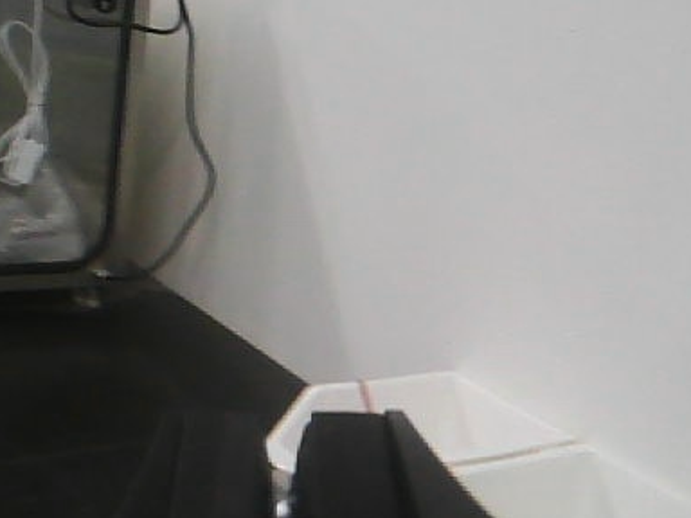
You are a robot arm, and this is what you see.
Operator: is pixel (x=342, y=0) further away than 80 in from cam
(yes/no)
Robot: No.
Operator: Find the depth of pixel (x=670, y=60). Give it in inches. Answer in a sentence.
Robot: The distance from the camera to pixel (x=670, y=60) is 29.1 in.
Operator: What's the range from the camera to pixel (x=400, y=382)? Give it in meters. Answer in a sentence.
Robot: Measured from the camera, pixel (x=400, y=382) is 0.870 m away.
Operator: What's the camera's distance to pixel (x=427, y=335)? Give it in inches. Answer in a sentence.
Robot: The range from the camera to pixel (x=427, y=335) is 37.4 in.
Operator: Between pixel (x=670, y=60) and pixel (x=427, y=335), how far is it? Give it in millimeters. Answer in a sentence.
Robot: The estimated distance from pixel (x=670, y=60) to pixel (x=427, y=335) is 366 mm.
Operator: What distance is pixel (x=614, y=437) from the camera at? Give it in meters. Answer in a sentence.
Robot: Pixel (x=614, y=437) appears at a camera distance of 0.792 m.
